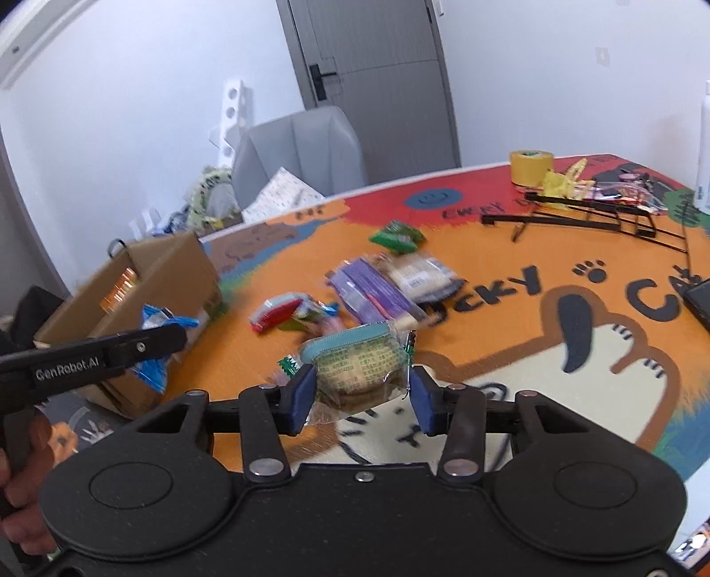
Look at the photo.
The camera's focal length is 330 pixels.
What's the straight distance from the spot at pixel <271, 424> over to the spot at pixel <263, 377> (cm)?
approx. 22 cm
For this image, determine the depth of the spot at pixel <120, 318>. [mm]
approx. 241 mm
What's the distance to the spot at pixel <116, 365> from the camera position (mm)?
approx. 125 mm
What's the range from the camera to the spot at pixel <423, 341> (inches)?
approx. 11 in
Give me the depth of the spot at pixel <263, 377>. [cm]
approx. 28 cm
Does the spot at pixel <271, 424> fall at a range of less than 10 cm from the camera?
yes
